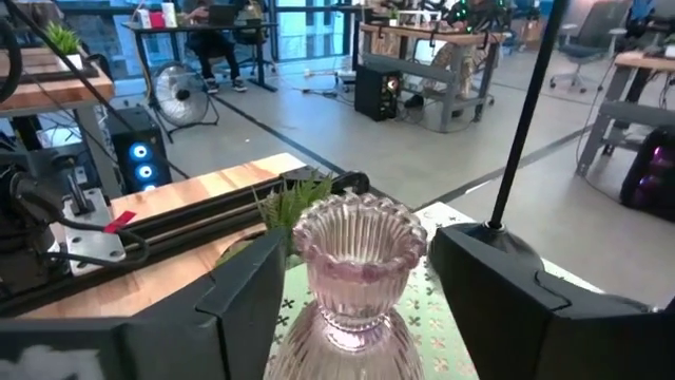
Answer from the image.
The pink fluted holder at pixel (357, 276) sideways from the fingers: how far (millimeters)? No need to be exact.
=> 5 mm to the left
